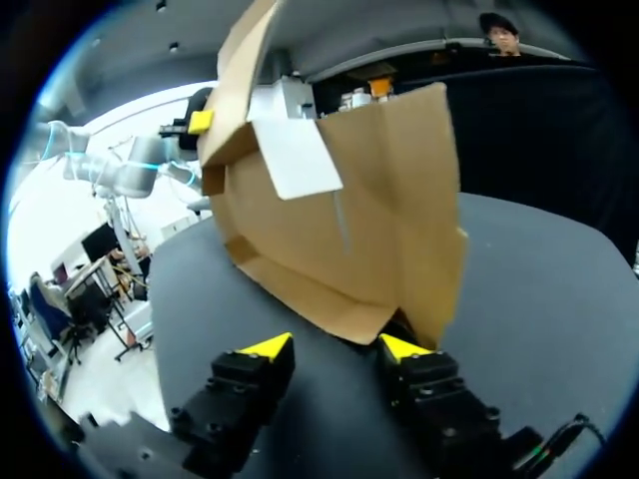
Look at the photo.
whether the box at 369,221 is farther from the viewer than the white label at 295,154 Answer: Yes.
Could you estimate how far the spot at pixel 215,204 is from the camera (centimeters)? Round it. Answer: 28 centimeters from the camera.
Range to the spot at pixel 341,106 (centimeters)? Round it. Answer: I'd say 285 centimeters.
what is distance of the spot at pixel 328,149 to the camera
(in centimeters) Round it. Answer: Looks like 10 centimeters.
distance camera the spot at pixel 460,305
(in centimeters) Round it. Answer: Somewhere near 15 centimeters.
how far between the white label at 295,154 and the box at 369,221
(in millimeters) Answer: Estimated: 55 millimeters.
